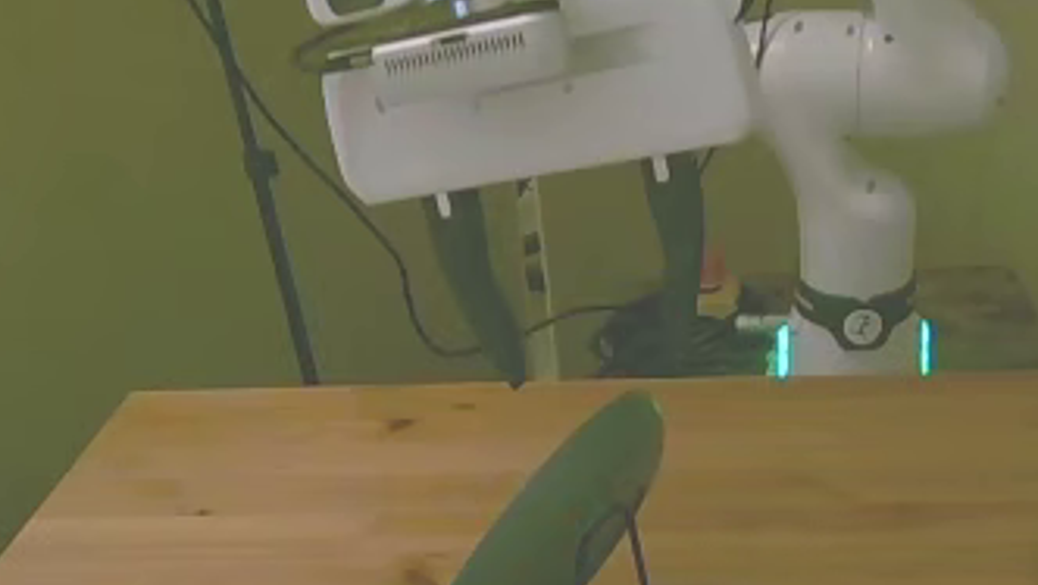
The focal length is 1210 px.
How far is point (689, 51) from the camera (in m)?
0.501
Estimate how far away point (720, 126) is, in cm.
51.0
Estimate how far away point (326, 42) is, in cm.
53.7
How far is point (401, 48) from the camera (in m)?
0.534
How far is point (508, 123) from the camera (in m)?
0.536
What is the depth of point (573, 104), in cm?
52.4
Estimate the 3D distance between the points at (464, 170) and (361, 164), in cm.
5.2
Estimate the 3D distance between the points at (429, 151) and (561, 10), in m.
0.090
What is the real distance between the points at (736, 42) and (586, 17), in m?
0.064
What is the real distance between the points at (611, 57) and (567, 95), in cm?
2.6
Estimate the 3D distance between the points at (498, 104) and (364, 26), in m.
0.066
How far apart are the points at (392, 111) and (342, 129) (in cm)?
2.7
